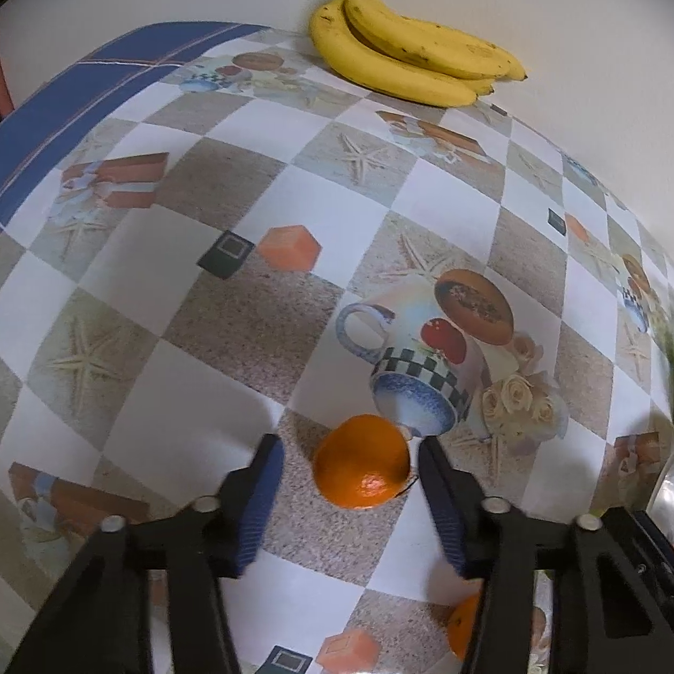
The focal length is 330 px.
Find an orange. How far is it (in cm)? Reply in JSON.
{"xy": [361, 470], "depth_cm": 10.5}
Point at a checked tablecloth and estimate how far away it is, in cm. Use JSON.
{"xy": [213, 320], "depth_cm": 14.1}
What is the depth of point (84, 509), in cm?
10.3
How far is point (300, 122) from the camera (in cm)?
18.8
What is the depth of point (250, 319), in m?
0.145
